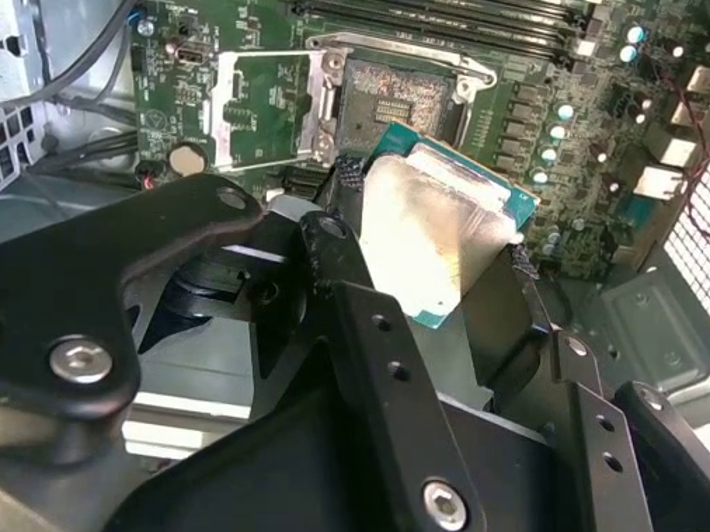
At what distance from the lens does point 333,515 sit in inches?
2.52

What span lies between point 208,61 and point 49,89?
0.271 ft

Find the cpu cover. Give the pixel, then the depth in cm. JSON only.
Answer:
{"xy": [265, 108], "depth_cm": 31.4}

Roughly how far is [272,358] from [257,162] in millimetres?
244

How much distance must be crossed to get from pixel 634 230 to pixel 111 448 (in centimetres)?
33.4

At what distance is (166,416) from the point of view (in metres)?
0.242

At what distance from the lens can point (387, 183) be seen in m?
0.138

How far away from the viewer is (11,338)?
0.063 m

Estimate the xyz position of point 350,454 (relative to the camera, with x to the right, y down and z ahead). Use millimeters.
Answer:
(-1, 24, 71)

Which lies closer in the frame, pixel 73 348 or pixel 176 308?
pixel 73 348

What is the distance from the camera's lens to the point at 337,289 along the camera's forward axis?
0.297ft

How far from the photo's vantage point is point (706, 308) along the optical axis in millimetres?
261

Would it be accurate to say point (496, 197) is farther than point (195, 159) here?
No

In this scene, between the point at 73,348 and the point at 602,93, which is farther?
the point at 602,93

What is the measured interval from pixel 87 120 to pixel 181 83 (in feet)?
0.248

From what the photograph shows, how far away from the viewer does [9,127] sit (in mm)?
313

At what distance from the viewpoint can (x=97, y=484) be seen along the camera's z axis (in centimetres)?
6.2

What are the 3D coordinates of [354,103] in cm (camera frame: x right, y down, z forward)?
(0.0, -8.9, 30.4)
